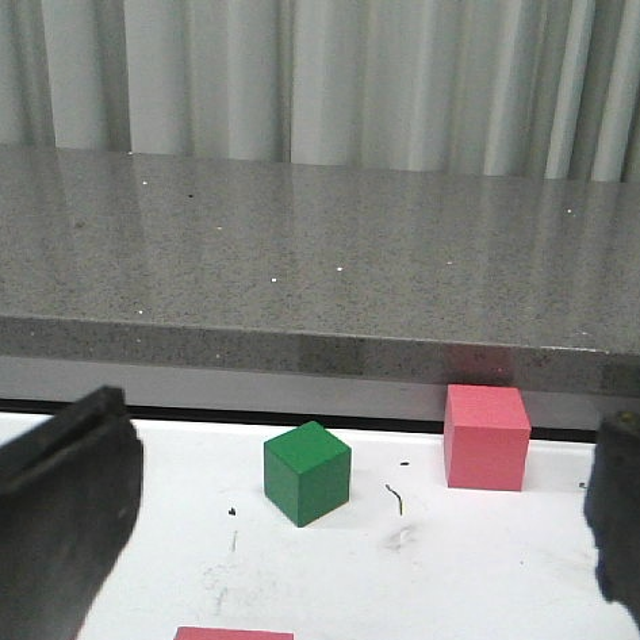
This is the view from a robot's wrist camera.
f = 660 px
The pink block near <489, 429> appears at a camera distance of 20.1 in.
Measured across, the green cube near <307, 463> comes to 3.0 in.
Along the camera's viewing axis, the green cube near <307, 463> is 18.7 in out.
